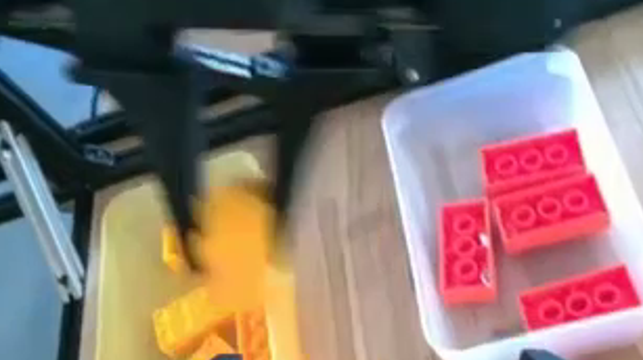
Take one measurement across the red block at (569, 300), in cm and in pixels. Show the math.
Physical size ~ 6.3 cm
Edges: (522, 312), (633, 284)
Size in pixels = sqrt((633 - 522)**2 + (312 - 284)**2) = 114 px
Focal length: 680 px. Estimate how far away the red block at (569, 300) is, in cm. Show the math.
Depth = focal length * physical size / size in pixels = 680 * 6.3 / 114 = 37.6 cm
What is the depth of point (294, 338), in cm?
45.6
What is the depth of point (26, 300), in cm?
177.9
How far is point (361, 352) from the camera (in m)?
0.45
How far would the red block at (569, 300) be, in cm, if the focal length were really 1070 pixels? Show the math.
Depth = focal length * physical size / size in pixels = 1070 * 6.3 / 114 = 59.1 cm
